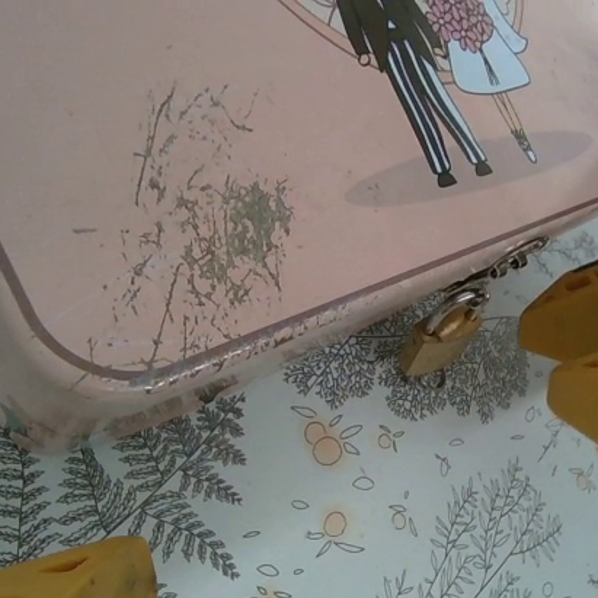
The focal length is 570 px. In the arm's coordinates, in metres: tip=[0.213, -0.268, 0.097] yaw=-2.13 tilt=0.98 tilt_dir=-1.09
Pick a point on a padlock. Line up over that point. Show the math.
Padlock: at (438, 338)
Spot straight below the gripper: (206, 564)
Gap right in the picture ≈ 0.063 m
Gap up in the picture ≈ 0.073 m
Picture right, in the arm's axes = (cos(yaw), sin(yaw)) = (cos(-2.13), sin(-2.13)) = (-0.531, -0.848)
Picture up, in the arm's axes = (-sin(yaw), cos(yaw)) = (0.848, -0.531)
Move = gap right × picture right + gap up × picture up = 0.063 × (-0.531, -0.848) + 0.073 × (0.848, -0.531) = (0.028, -0.092) m
Target = tip + move = (0.213, -0.268) + (0.028, -0.092) = (0.241, -0.360) m
Length of the move = √(0.028² + (-0.092)²) = 0.096 m
Lined up before the move (within 0.02 m)? 0.096 ≥ 0.02, so no
